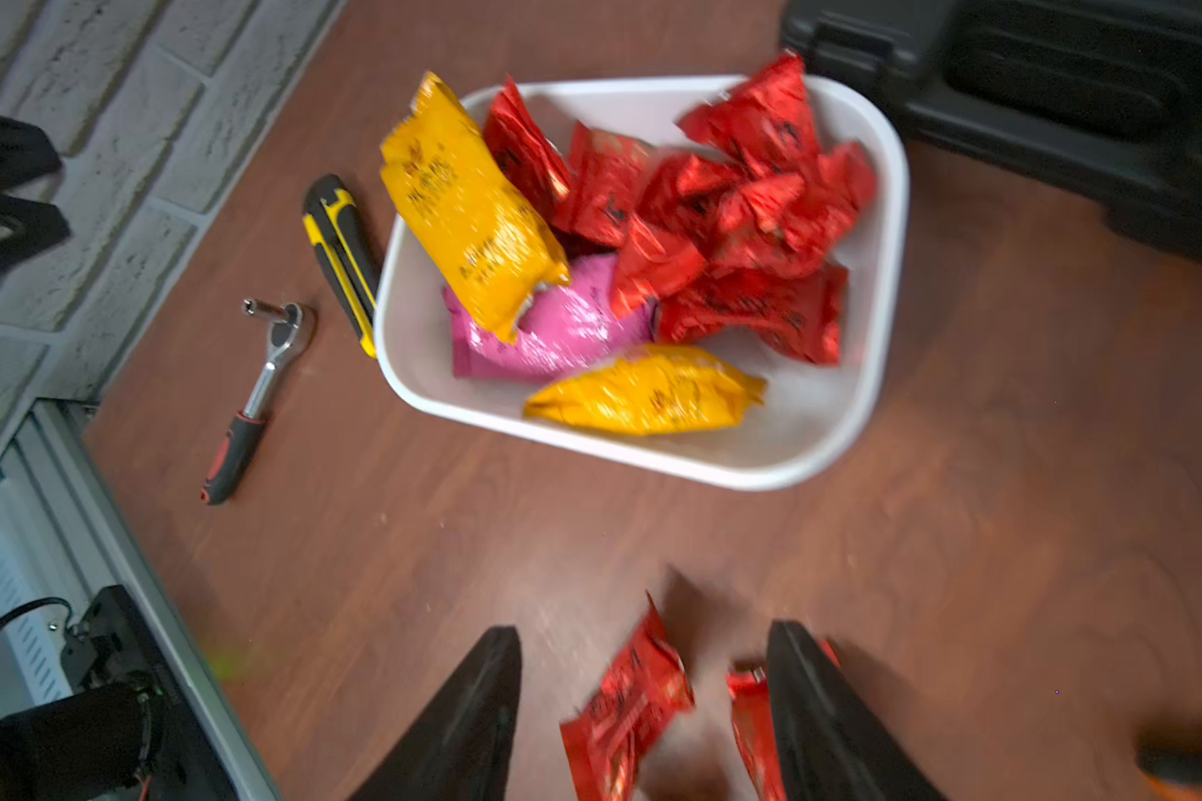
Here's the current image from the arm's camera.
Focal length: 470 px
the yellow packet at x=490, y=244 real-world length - 10 centimetres.
